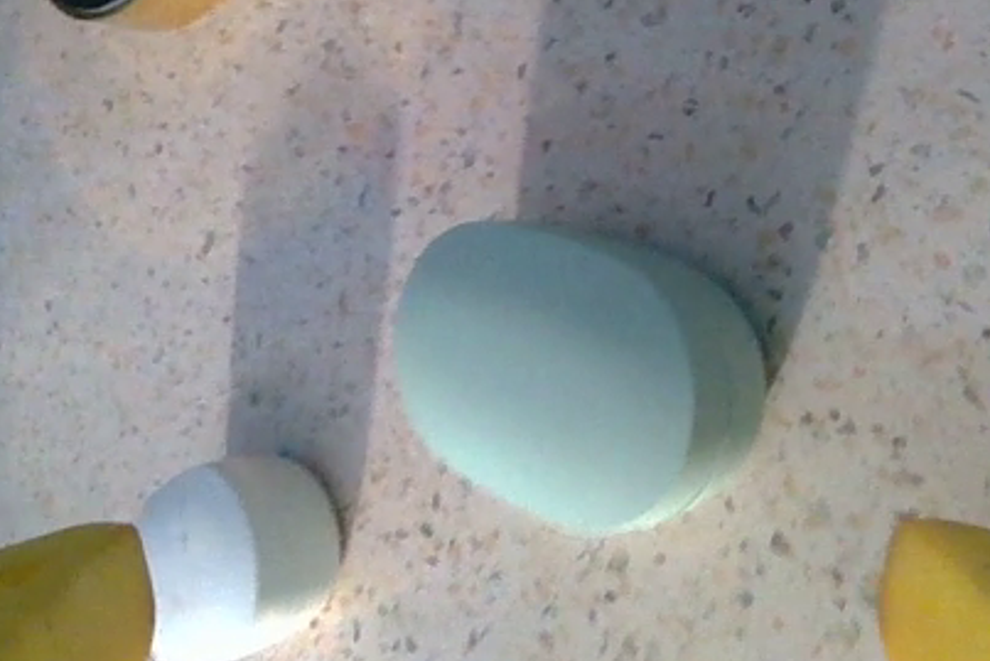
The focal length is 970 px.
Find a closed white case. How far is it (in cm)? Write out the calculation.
Position in the image: (239, 559)
Edge pixels: (230, 458), (253, 653)
Apparent size = √((253 - 230)² + (653 - 458)²) = 196 px
True size ≈ 4.0 cm
Distance from the camera = focal length · true size / apparent size = 970 · 4.0 / 196 = 19.8 cm
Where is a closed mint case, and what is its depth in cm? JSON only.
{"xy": [571, 374], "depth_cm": 13.2}
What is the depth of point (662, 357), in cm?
12.4
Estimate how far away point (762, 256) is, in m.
0.142
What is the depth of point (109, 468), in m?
0.291
